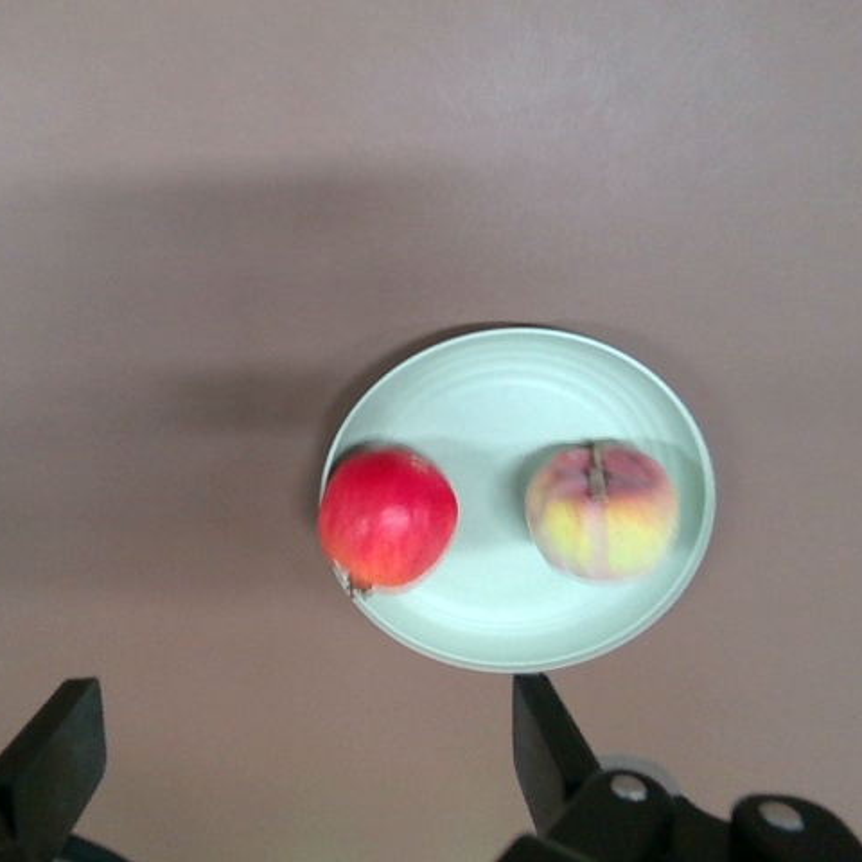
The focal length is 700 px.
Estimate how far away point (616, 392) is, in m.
0.400
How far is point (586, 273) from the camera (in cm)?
38.5
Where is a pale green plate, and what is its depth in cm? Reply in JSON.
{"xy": [487, 399], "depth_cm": 41.3}
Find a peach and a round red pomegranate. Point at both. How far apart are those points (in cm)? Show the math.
Peach: at (604, 498), depth: about 36.3 cm
Round red pomegranate: at (388, 510), depth: about 37.1 cm
Gap across the image: about 11.3 cm
Depth gap = 37.1 - 36.3 = 0.8 cm
Total distance = sqrt(gap across the image^2 + depth gap^2) = sqrt(11.3^2 + 0.8^2) = 11.3 cm
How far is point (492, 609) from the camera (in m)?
0.462
